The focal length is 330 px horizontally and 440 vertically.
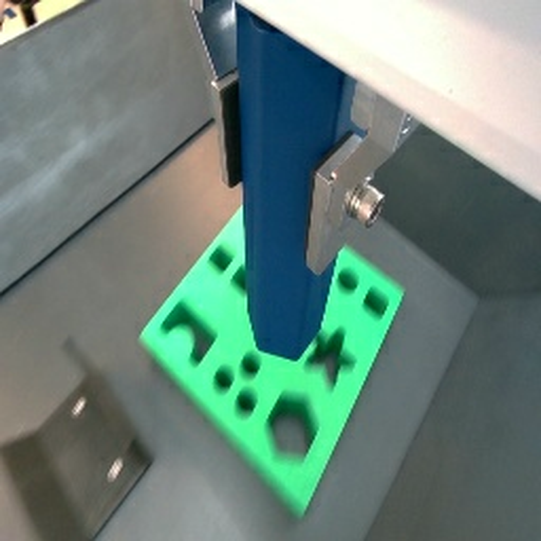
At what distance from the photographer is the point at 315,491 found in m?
0.361

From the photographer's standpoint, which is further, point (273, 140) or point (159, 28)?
point (159, 28)

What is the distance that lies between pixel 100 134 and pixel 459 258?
55.7cm

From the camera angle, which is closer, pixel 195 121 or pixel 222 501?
pixel 222 501

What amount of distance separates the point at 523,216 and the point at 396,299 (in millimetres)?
162

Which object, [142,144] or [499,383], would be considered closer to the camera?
[499,383]

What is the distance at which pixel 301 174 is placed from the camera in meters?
0.123

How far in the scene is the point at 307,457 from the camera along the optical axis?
0.329m

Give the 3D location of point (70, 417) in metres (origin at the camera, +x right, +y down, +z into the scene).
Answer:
(-0.228, 0.130, 0.384)

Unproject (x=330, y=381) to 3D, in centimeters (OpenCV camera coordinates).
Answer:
(8.2, 10.3, 40.8)

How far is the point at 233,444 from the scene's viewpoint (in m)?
0.381

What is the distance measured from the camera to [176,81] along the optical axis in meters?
0.579

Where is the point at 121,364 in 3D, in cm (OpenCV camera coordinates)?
(-18.3, 9.0, 42.0)

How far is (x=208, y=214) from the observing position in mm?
524

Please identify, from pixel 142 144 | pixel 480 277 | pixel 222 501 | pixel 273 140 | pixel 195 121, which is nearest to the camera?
pixel 273 140

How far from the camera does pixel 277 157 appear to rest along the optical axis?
0.120 meters

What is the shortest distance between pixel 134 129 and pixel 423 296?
1.612 ft

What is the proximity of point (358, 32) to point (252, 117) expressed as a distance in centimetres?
5.2

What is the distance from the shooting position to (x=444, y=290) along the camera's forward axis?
1.540 feet

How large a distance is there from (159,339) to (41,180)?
27.8cm

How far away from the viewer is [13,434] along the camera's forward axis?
15.04 inches

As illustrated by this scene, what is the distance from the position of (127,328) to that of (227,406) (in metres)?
0.177

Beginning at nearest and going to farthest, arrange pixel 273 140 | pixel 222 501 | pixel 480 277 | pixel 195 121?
pixel 273 140 < pixel 222 501 < pixel 480 277 < pixel 195 121
